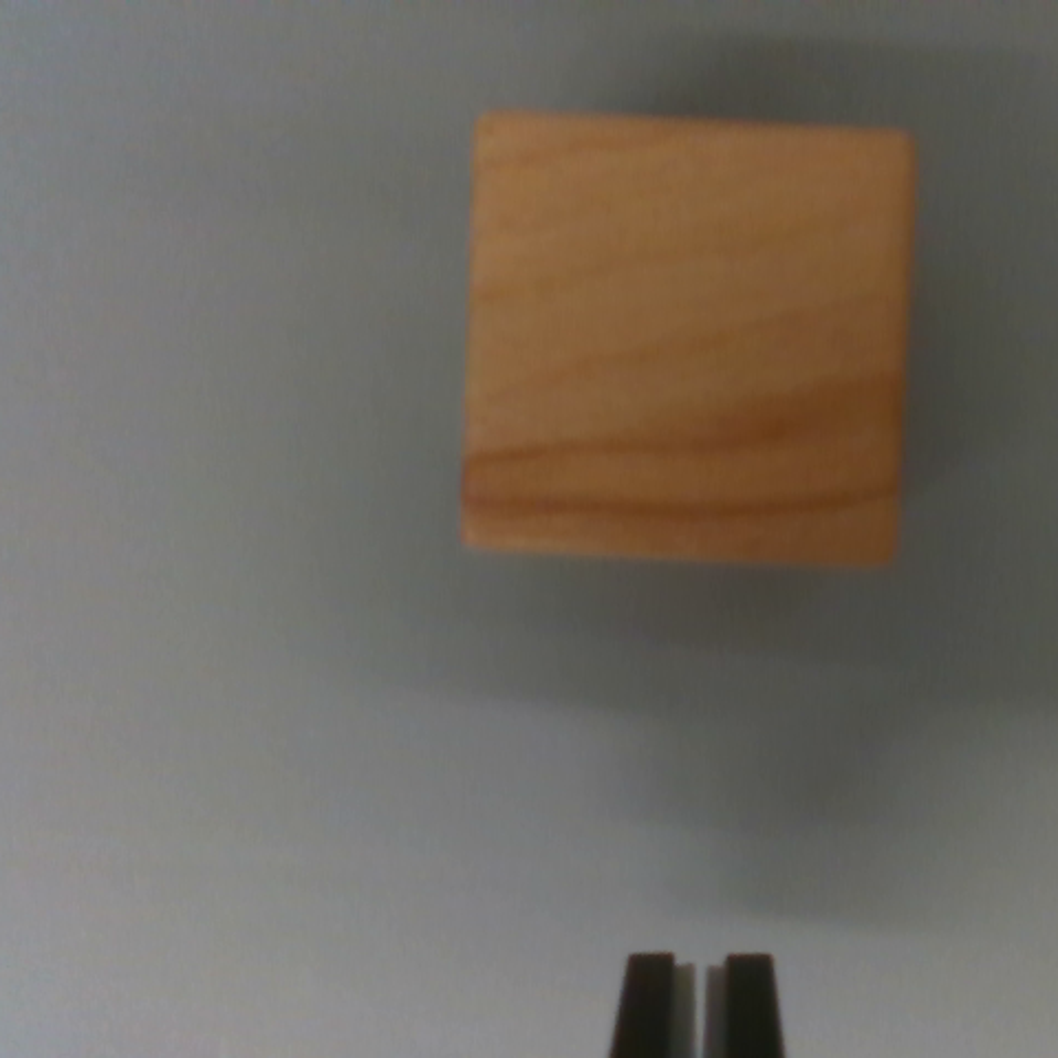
Width of the light wooden cube please. Measure in millimetres. Answer in a sentence.
Answer: The real-world width of the light wooden cube is close to 43 millimeters.
